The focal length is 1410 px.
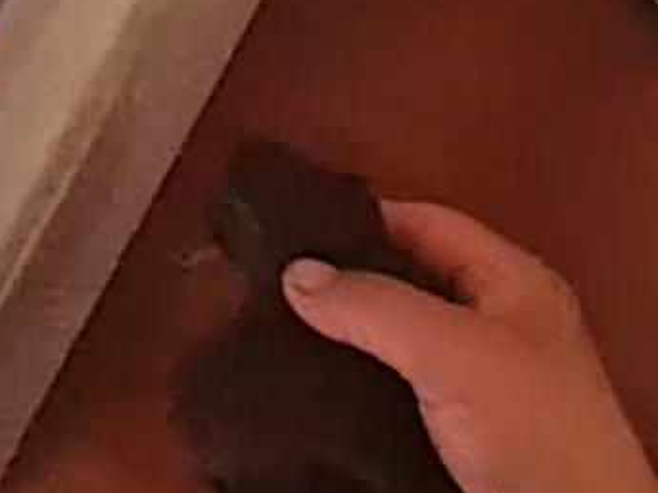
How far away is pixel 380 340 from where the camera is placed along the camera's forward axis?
0.373 m

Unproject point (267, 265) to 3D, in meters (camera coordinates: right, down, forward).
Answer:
(-0.017, 0.005, 0.399)

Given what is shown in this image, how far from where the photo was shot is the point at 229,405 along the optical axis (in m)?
0.407

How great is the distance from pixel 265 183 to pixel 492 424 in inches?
3.91

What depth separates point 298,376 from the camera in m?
0.391

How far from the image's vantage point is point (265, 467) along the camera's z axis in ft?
1.322

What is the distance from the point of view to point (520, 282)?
15.62 inches

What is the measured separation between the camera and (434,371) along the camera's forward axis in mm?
365

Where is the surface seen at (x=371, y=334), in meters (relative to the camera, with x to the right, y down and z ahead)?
(0.011, 0.023, 0.375)

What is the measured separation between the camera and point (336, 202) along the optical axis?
0.400m

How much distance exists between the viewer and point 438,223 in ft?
1.351

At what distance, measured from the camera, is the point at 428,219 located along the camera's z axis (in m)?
0.413

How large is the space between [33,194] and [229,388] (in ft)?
0.251

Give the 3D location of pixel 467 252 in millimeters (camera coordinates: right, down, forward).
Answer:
(40, 2, 405)
